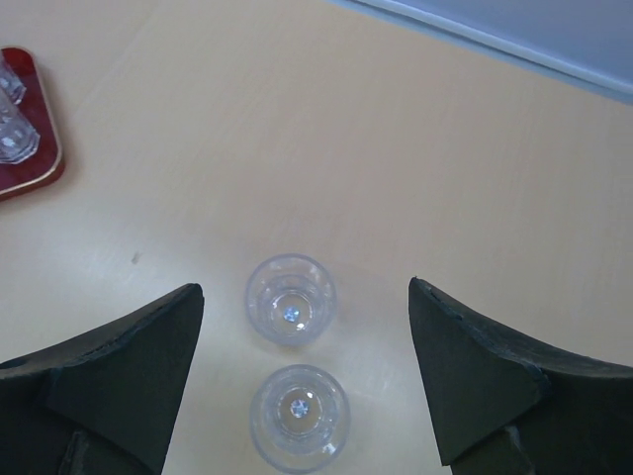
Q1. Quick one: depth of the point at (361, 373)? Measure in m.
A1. Roughly 0.319 meters.

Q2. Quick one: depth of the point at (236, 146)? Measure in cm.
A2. Looks like 38.7 centimeters.

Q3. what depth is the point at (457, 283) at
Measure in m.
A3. About 0.350 meters from the camera.

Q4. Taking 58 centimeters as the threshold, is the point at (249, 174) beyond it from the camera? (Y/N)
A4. N.

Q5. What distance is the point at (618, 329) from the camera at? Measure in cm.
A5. Estimated at 34.2 centimeters.

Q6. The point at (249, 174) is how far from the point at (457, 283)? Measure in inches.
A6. Somewhere around 8.6 inches.

